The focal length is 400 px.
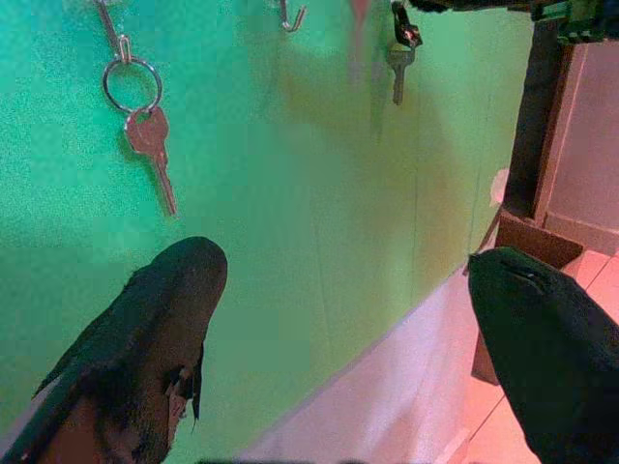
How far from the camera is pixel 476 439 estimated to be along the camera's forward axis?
776 mm

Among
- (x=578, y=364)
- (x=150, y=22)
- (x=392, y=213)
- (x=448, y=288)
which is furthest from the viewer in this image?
(x=448, y=288)

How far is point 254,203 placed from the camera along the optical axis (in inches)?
7.48

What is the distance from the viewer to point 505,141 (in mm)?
380

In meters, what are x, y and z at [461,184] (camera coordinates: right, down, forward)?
(0.133, -0.042, 0.342)

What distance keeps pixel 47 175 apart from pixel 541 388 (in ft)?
0.480

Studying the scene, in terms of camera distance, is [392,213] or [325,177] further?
[392,213]

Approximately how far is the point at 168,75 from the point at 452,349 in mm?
485

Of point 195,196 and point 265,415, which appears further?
point 265,415

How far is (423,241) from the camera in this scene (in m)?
0.329

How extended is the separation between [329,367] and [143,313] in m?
0.253

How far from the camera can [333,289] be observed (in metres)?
0.262

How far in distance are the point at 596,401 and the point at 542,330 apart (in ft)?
0.047

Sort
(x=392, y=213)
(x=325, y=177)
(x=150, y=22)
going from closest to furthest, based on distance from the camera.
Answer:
(x=150, y=22) < (x=325, y=177) < (x=392, y=213)

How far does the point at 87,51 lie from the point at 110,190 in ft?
0.151

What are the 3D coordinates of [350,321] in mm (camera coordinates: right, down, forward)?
(30, 67, 295)

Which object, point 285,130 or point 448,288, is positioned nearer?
point 285,130

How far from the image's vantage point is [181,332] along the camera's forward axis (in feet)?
0.241

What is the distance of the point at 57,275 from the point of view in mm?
140

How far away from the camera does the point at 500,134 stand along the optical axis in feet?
1.194

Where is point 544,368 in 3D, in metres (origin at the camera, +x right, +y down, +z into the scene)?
(0.041, 0.024, 0.069)

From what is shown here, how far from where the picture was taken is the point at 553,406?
0.066m

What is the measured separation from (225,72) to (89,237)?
82 millimetres
